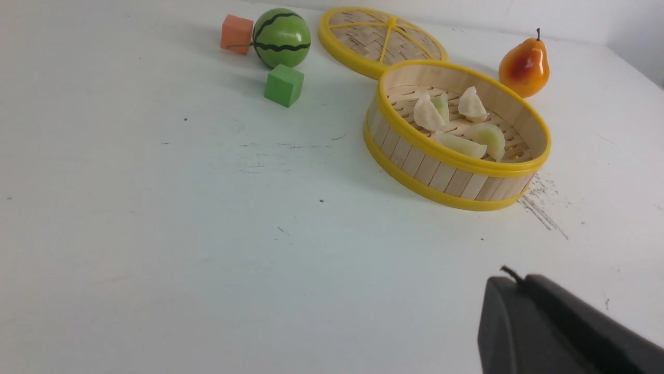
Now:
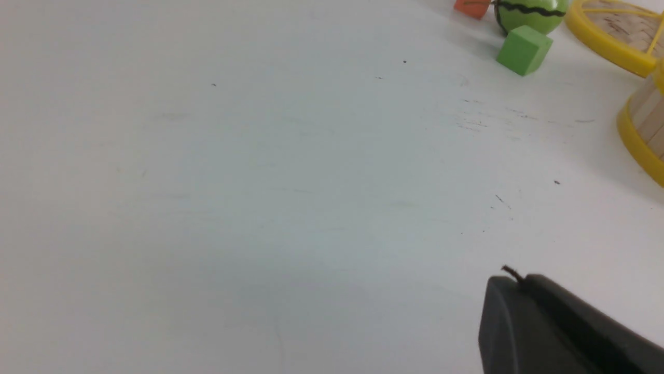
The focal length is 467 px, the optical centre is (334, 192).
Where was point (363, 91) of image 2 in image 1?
[154, 162]
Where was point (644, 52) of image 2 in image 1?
[377, 60]
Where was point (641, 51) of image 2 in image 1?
[375, 60]
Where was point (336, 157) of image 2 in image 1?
[142, 236]
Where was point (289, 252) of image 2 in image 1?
[120, 337]
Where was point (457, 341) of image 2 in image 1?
[261, 357]
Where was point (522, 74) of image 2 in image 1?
[287, 105]
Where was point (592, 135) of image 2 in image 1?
[344, 149]
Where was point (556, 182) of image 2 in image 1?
[321, 200]
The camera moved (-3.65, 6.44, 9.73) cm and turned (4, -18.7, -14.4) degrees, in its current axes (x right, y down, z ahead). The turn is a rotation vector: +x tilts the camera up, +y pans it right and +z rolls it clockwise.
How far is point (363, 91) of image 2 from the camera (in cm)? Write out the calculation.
In image 1: (154, 162)
Lens distortion: small
Without the rotation = (154, 162) rotated by (-4, 18.7, 14.4) degrees = (322, 173)
Shift in y = 173 - 91 = 82 px
Pixels from centre = 173 - 192 = -19 px
Depth = (focal length * move down - pixels from centre * move ahead) / shift = (467 * 6.44 - (-19) * 9.73) / 82 = (3007.48 - (-184.87)) / 82 = 3192.35 / 82 = 38.9 cm
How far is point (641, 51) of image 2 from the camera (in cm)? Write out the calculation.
In image 1: (375, 60)
Lens distortion: small
Without the rotation = (375, 60) rotated by (-4, 18.7, 14.4) degrees = (567, 119)
Shift in x = 567 - 641 = -74 px
Pixels from centre = 567 - 334 = 233 px
Depth = (focal length * move right - pixels from centre * move ahead) / shift = (467 * (-3.65) - 233 * 9.73) / (-74) = (-1704.55 - 2267.09) / (-74) = -3971.64 / (-74) = 53.7 cm
